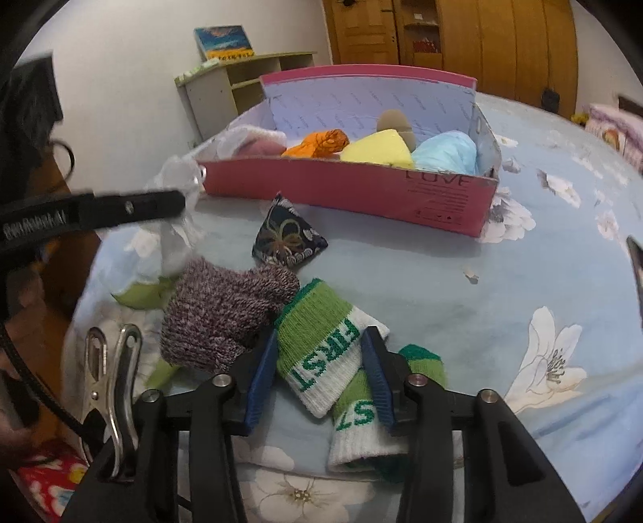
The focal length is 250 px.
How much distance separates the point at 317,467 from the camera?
0.269 ft

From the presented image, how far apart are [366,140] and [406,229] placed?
9.2 cm

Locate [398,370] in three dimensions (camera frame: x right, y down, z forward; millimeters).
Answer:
(28, 37, 83)

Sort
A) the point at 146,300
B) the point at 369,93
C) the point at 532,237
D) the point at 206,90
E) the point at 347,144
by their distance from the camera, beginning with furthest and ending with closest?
1. the point at 206,90
2. the point at 369,93
3. the point at 347,144
4. the point at 146,300
5. the point at 532,237

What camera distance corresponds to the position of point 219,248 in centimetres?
19.0

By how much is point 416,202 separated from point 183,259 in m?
0.159

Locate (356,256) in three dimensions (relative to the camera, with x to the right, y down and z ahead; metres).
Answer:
(0.023, -0.009, 0.164)

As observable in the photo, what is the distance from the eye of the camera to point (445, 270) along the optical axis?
0.144 meters

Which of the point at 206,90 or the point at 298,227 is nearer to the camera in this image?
the point at 298,227

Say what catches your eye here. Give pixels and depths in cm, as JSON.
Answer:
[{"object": "purple knitted sock", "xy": [225, 314], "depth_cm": 10.6}, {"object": "green ribbon", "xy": [145, 294], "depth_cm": 16.9}, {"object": "box", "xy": [362, 193], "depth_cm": 17.0}, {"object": "dark patterned pouch", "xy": [285, 241], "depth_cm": 15.0}]

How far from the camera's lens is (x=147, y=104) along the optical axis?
890 mm

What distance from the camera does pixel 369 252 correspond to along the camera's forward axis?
16.4 cm

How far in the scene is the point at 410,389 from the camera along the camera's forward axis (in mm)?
72

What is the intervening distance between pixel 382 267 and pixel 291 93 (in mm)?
273

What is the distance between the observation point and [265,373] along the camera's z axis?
0.291ft

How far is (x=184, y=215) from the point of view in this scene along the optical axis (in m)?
0.135

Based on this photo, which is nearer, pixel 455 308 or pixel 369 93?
pixel 455 308

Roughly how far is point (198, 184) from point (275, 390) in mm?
133
